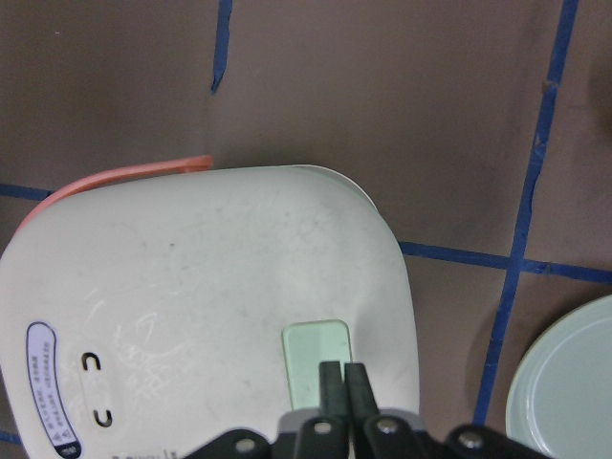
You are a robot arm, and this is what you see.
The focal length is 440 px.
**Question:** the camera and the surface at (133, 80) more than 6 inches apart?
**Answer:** Yes

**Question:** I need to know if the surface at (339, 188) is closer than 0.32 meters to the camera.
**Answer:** Yes

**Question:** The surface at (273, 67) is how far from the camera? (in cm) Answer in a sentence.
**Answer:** The camera is separated from the surface at (273, 67) by 33.4 centimeters.

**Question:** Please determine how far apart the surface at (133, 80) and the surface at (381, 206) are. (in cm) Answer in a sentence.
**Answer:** The direct distance between the surface at (133, 80) and the surface at (381, 206) works out to 21.8 centimeters.

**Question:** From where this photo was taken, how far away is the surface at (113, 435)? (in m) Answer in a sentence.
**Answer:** From the lens, the surface at (113, 435) is about 0.184 meters away.

